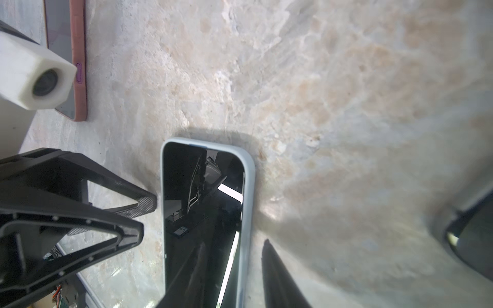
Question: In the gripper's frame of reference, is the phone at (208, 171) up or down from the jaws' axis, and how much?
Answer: up: 27 millimeters

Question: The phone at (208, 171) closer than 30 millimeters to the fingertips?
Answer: no

